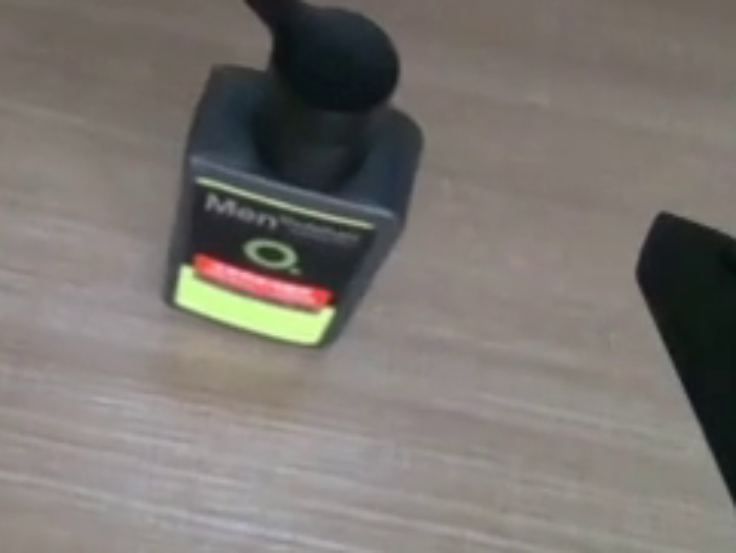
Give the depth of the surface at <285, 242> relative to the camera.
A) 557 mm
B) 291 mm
B) 291 mm
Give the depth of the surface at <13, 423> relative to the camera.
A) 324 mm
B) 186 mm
A) 324 mm
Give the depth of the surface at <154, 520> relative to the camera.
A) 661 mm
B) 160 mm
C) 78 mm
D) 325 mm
D) 325 mm
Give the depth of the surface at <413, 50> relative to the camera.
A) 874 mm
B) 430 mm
B) 430 mm
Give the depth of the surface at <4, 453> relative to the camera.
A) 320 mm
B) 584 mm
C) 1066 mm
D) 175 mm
A) 320 mm
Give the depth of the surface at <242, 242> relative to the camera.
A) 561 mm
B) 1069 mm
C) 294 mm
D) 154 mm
C) 294 mm
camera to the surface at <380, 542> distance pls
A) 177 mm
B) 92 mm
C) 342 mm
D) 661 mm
C) 342 mm
